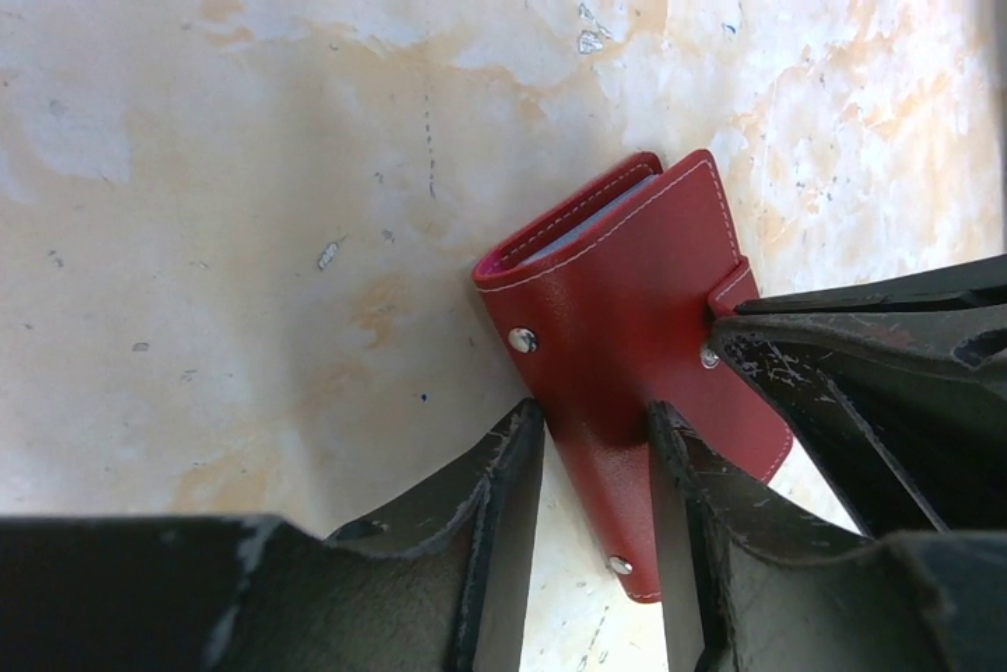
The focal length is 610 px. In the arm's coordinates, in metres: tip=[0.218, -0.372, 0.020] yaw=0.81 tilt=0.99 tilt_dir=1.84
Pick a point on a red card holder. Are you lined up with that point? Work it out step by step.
Red card holder: at (607, 286)
Going straight down, the gripper lands at: (590, 414)
Gap right in the picture ≈ -0.003 m
Gap up in the picture ≈ 0.032 m
Picture right, in the arm's axes = (cos(yaw), sin(yaw)) = (cos(0.81), sin(0.81)) = (0.689, 0.724)
Picture up, in the arm's axes = (-sin(yaw), cos(yaw)) = (-0.724, 0.689)
Move = gap right × picture right + gap up × picture up = -0.003 × (0.689, 0.724) + 0.032 × (-0.724, 0.689) = (-0.025, 0.020) m
New position = tip + move = (0.218, -0.372) + (-0.025, 0.020) = (0.193, -0.352) m
Distance to move = √((-0.025)² + 0.020²) = 0.032 m
Lined up (within 0.02 m)? 0.032 ≥ 0.02, so no
